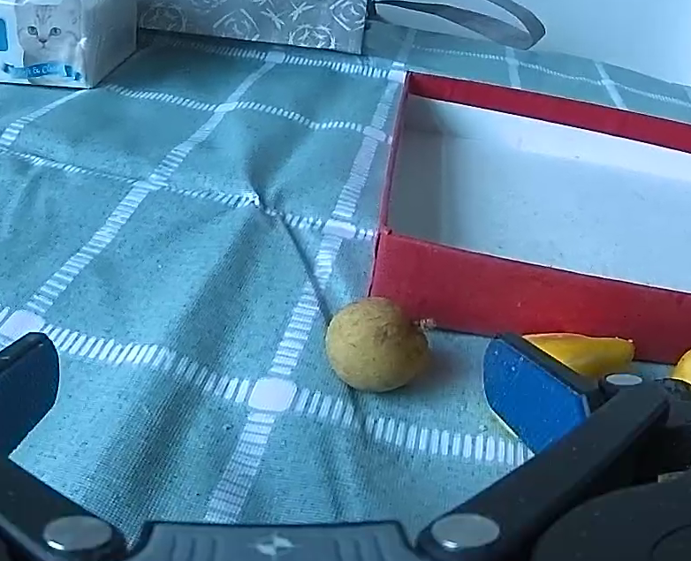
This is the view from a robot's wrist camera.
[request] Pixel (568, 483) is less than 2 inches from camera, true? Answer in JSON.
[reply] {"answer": false}
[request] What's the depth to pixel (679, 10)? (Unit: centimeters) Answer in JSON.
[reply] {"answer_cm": 67}
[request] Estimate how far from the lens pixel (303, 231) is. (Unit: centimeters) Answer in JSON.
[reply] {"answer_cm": 27}
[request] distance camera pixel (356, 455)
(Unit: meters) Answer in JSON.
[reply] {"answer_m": 0.18}
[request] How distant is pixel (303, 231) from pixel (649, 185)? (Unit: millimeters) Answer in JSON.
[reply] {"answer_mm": 210}
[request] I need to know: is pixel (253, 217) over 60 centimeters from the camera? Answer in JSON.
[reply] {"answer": false}
